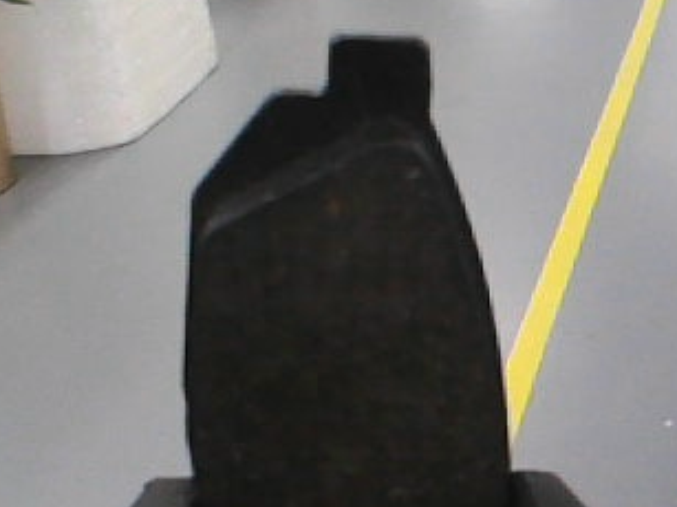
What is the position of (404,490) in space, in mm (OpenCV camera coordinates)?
(7, 26, 119)

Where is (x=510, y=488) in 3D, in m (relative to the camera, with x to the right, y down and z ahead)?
(0.019, 0.026, 0.121)

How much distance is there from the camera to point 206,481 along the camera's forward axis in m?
0.12

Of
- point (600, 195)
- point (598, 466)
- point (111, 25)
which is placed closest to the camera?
point (598, 466)

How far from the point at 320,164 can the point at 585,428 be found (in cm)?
167.3

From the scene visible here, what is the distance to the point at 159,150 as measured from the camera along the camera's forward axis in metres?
2.87

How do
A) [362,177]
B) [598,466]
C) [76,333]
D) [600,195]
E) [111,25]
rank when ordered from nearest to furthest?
[362,177], [598,466], [76,333], [600,195], [111,25]

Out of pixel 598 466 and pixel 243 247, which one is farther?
pixel 598 466

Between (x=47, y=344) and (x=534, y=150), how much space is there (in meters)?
1.23

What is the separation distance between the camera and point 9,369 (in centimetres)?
203.5

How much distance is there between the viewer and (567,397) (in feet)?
5.87

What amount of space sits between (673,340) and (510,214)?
0.55 meters

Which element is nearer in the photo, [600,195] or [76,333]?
[76,333]

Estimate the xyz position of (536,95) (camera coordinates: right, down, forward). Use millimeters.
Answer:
(530, -421, 2916)

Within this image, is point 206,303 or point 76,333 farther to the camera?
point 76,333

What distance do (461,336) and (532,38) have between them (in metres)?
3.31

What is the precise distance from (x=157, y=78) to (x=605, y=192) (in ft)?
4.22

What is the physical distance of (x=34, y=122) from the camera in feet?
9.32

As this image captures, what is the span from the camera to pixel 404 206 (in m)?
0.12

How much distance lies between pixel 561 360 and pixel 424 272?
1.81 m

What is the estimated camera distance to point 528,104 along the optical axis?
2862 mm

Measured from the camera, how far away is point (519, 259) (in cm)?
218.1

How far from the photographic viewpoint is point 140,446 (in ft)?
5.87
